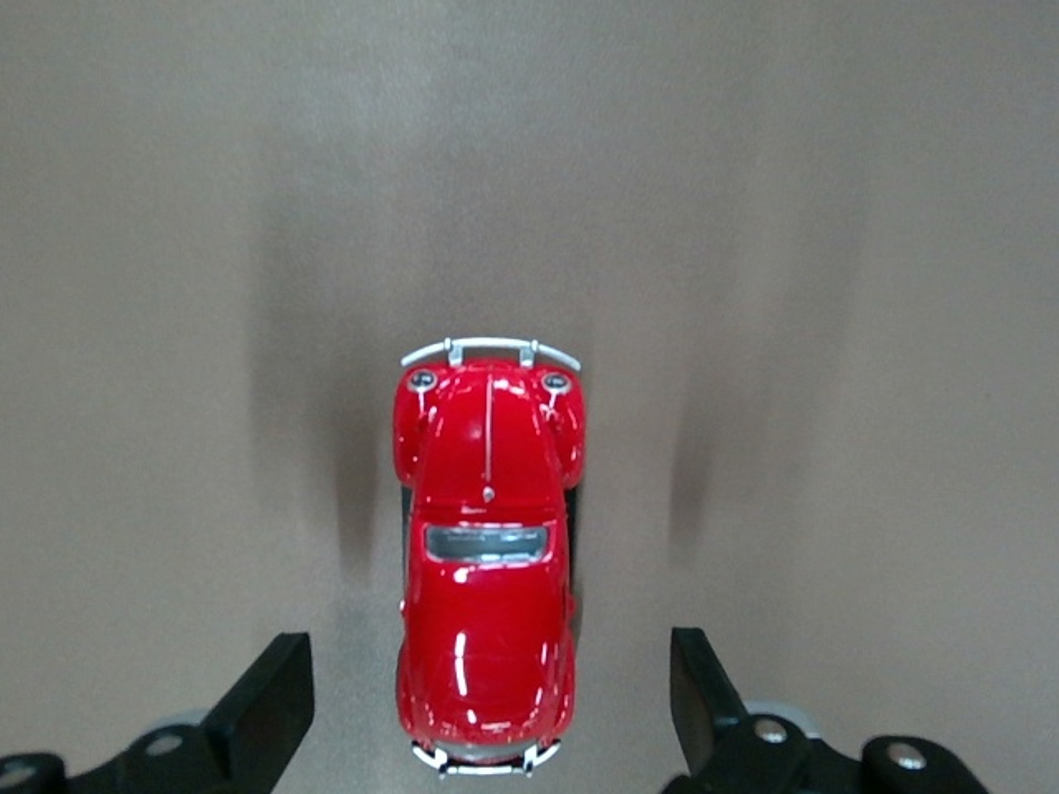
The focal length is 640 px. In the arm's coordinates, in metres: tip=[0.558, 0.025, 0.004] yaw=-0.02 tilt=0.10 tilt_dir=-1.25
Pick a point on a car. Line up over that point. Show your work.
Car: at (487, 420)
Going straight down, the gripper lands at: (494, 646)
Error right in the image ≈ 0.001 m
Error up in the image ≈ 0.061 m
Image right, in the arm's axes = (cos(yaw), sin(yaw)) = (cos(-0.02), sin(-0.02)) = (1.000, -0.020)
Image up, in the arm's axes = (-sin(yaw), cos(yaw)) = (0.020, 1.000)
Move = error right * image right + error up * image up = 0.001 * (1.000, -0.020) + 0.061 * (0.020, 1.000) = (0.002, 0.061) m
Goal = tip + move = (0.558, 0.025) + (0.002, 0.061) = (0.560, 0.086) m
Length of the move = sqrt(0.002^2 + 0.061^2) = 0.061 m
Lined up before moving (within 0.02 m)? 0.061 >= 0.02, so no
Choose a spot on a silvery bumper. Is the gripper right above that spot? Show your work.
Silvery bumper: at (535, 756)
Going straight down, the gripper lands at: (494, 646)
Error right in the image ≈ 0.011 m
Error up in the image ≈ -0.034 m
Image right, in the arm's axes = (cos(yaw), sin(yaw)) = (cos(-0.02), sin(-0.02)) = (1.000, -0.020)
Image up, in the arm's axes = (-sin(yaw), cos(yaw)) = (0.020, 1.000)
Move = error right * image right + error up * image up = 0.011 * (1.000, -0.020) + (-0.034) * (0.020, 1.000) = (0.010, -0.034) m
Goal = tip + move = (0.558, 0.025) + (0.010, -0.034) = (0.568, -0.009) m
Length of the move = sqrt(0.010^2 + (-0.034)^2) = 0.035 m
Lined up (within 0.02 m)? 0.035 >= 0.02, so no
